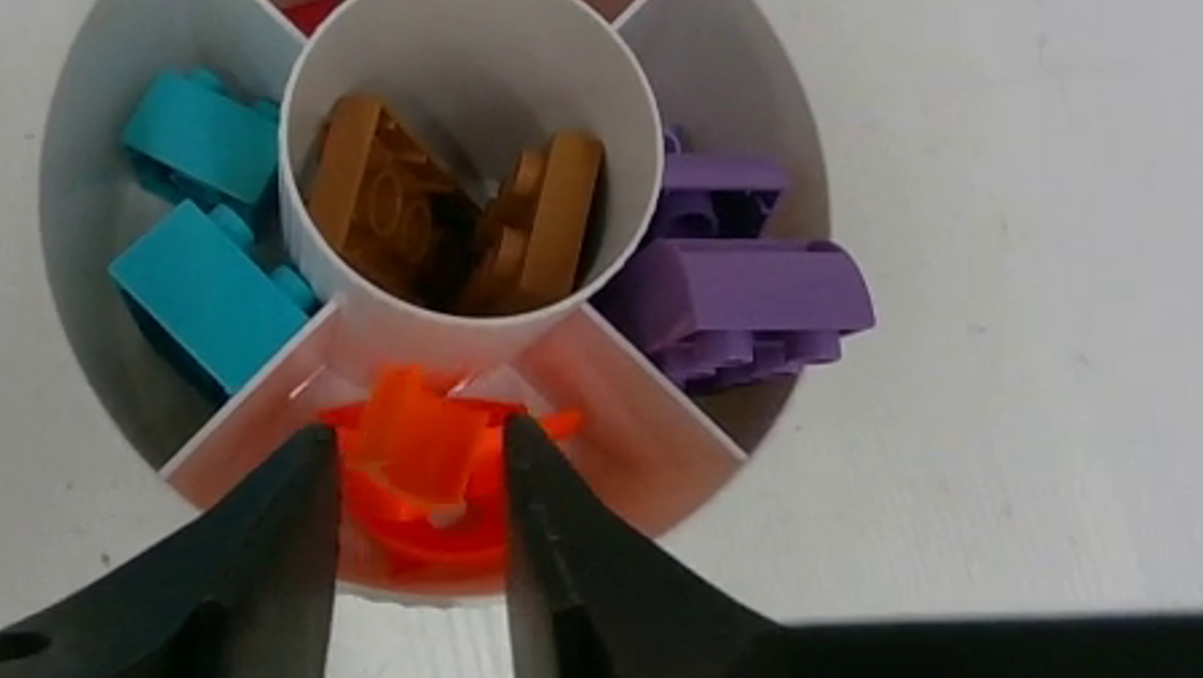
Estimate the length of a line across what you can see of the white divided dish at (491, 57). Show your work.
Real size ≈ 14.4 cm
Opposite edges: (45, 155), (826, 196)
Size in the image = √((826 - 45)² + (196 - 155)²) = 782 px
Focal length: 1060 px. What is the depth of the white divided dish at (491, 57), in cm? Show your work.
Depth = focal length × real size / size in the image = 1060 × 14.4 / 782 = 19.5 cm
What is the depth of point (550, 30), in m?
0.183
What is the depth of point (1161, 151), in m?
0.328
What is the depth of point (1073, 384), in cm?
30.8
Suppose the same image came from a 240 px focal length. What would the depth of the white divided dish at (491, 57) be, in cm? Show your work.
Depth = focal length × real size / size in the image = 240 × 14.4 / 782 = 4.4 cm
